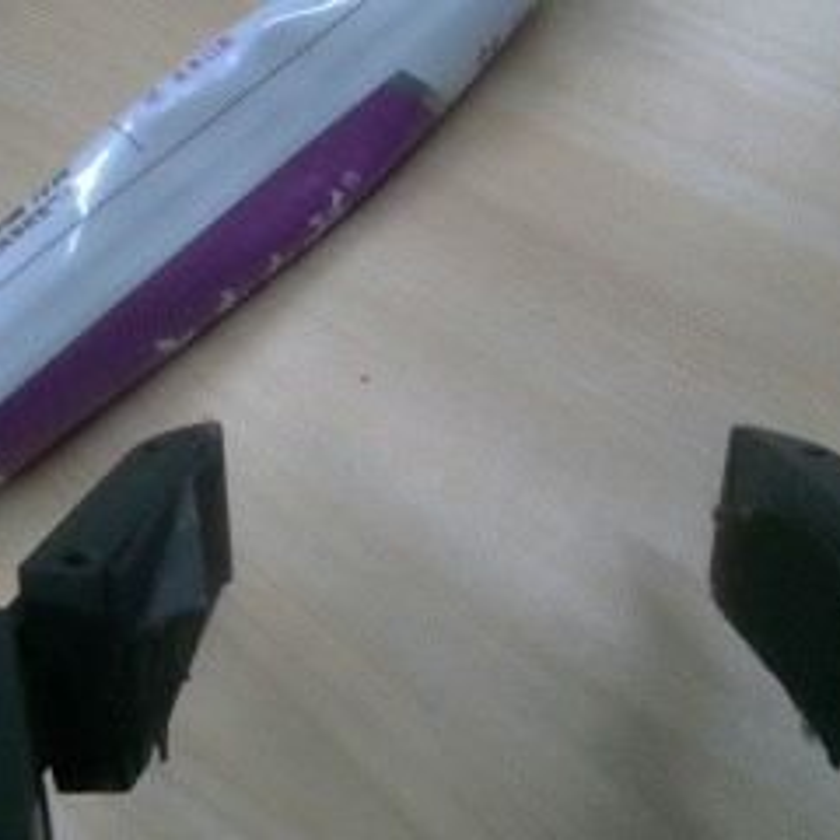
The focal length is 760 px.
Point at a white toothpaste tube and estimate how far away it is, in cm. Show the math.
Pixel: (260, 138)
Edges: (71, 161), (210, 319)
Size in the image = sqrt((210 - 71)**2 + (319 - 161)**2) = 210 px
Actual size ~ 3.5 cm
Depth = focal length * actual size / size in the image = 760 * 3.5 / 210 = 12.7 cm
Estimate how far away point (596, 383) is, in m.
0.14
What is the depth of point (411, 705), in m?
0.12
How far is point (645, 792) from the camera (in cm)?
11.2
